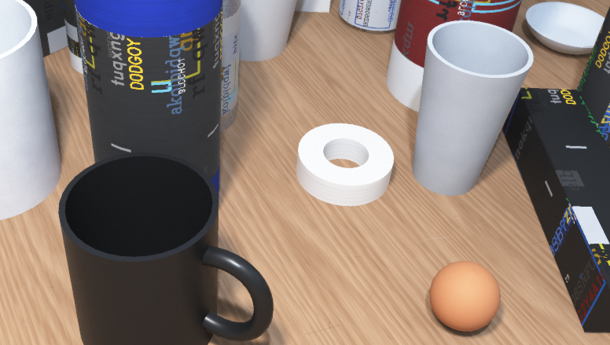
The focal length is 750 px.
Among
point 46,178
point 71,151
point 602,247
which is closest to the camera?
point 602,247

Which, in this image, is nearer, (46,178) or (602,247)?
(602,247)

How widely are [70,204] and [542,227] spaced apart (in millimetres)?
308

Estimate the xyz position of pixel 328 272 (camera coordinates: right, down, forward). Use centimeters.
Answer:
(1.5, 6.1, 45.8)

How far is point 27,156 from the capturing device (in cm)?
45.2

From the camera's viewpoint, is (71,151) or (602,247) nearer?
(602,247)

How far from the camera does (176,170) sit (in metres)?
0.39

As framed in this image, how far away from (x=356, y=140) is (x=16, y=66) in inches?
9.07

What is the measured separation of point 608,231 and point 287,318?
0.20 metres

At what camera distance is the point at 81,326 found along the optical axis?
389 mm

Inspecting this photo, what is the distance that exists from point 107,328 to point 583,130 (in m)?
0.35

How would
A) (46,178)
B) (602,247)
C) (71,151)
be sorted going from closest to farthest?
(602,247) < (46,178) < (71,151)

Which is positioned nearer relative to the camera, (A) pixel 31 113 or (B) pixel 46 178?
(A) pixel 31 113

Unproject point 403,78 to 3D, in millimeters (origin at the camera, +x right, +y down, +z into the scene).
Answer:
(78, -74, 586)

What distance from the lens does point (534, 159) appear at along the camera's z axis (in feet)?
1.70

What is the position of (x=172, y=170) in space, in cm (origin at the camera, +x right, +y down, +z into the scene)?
(-7.0, -0.1, 39.1)

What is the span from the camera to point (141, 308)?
0.35 metres

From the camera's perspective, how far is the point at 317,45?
2.141ft

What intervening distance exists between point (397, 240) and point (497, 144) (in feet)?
0.45

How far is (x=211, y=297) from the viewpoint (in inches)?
15.31

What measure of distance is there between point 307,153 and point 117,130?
15.0 cm

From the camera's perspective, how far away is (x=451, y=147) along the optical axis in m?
0.49

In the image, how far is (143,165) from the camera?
0.39 meters
